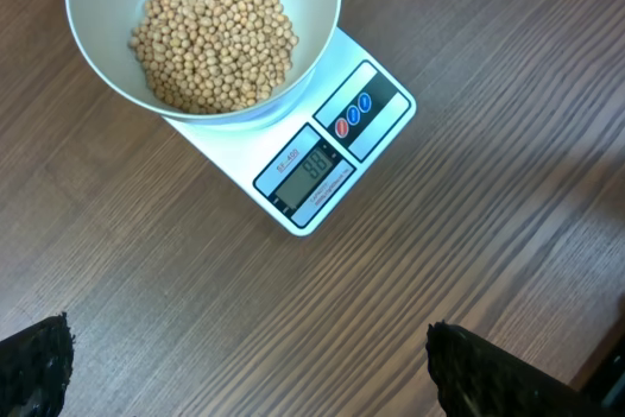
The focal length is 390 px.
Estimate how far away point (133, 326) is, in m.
0.310
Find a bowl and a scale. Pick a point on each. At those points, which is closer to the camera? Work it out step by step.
Bowl: pixel (105, 11), depth ≈ 26.0 cm
Scale: pixel (297, 155), depth ≈ 30.6 cm
Compare the depths: 26.0 < 30.6
Closer to the camera: bowl
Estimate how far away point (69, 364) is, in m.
0.096
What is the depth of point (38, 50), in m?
0.335
